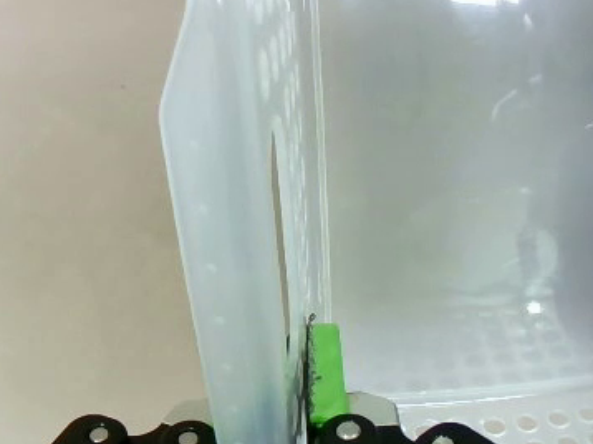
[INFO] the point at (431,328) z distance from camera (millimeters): 199
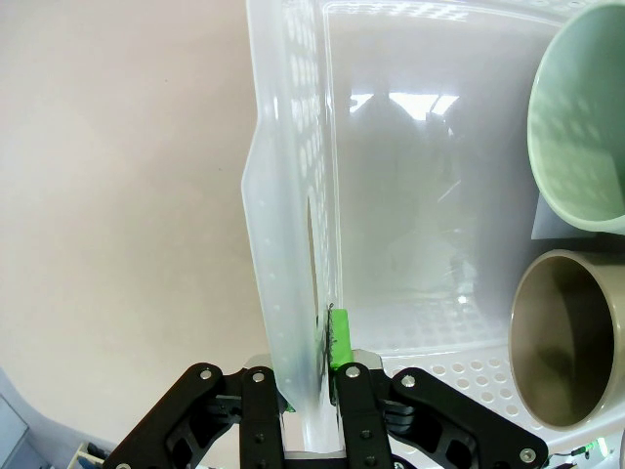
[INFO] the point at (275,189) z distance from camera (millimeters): 82
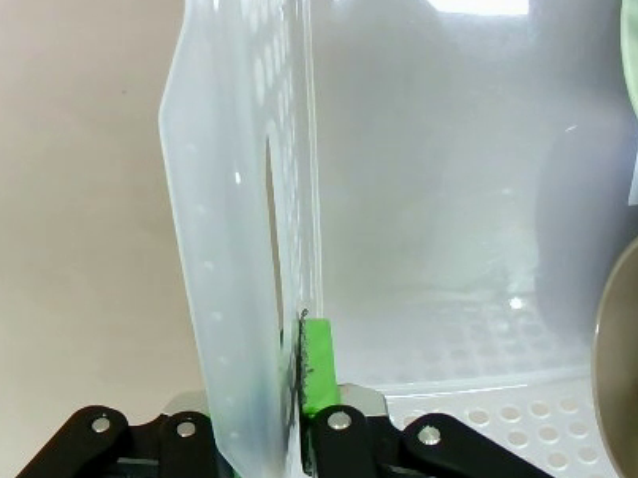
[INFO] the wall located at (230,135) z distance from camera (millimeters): 89
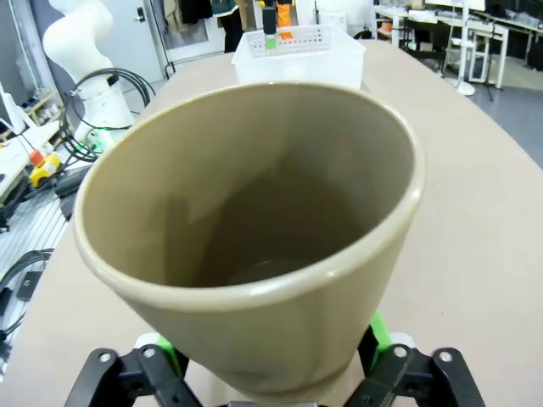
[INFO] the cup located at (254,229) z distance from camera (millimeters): 149
